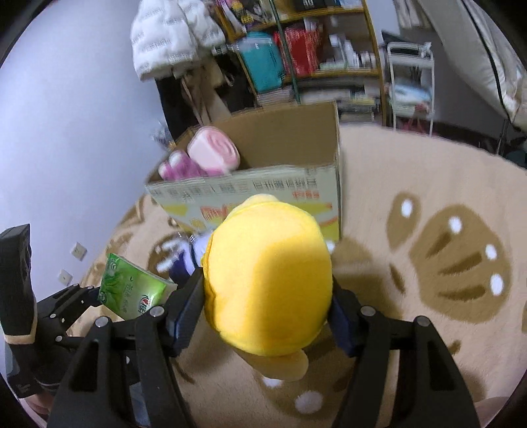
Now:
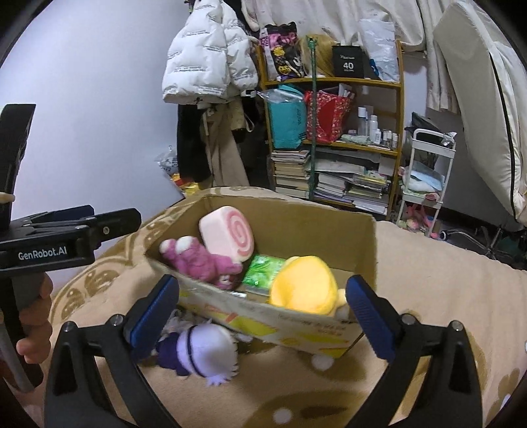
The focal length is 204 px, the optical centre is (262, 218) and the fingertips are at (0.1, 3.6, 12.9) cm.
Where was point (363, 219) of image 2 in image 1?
[328, 108]
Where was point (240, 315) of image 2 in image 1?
[228, 205]
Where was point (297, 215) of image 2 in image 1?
[271, 120]
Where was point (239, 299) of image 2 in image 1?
[220, 180]
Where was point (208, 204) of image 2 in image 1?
[191, 133]
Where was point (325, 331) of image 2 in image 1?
[300, 193]
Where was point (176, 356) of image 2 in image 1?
[184, 269]
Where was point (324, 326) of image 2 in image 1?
[296, 184]
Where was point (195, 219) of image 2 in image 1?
[183, 147]
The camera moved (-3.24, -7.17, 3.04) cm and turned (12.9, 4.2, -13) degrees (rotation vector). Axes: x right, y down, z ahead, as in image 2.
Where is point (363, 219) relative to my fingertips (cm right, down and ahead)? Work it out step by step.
Same point in image 1: (328, 108)
Lens distortion: too large to triangulate
Depth by eye ≈ 23.0 cm
Right of the camera ≈ 12.4 cm
Down from the camera ≈ 0.1 cm
Offset = (right, down, depth) − fingertips = (12.4, 0.1, 23.0) − (0.1, 3.6, 12.9) = (12.3, -3.5, 10.1) cm
Between the fingers? no
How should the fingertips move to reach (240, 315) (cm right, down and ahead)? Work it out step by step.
Same point in image 1: (228, 205)
Lens distortion: too large to triangulate
Depth by eye ≈ 18.6 cm
Right of the camera ≈ -2.2 cm
Down from the camera ≈ 9.6 cm
Offset = (right, down, depth) − fingertips = (-2.2, 9.6, 18.6) − (0.1, 3.6, 12.9) = (-2.3, 6.0, 5.7) cm
Between the fingers? no
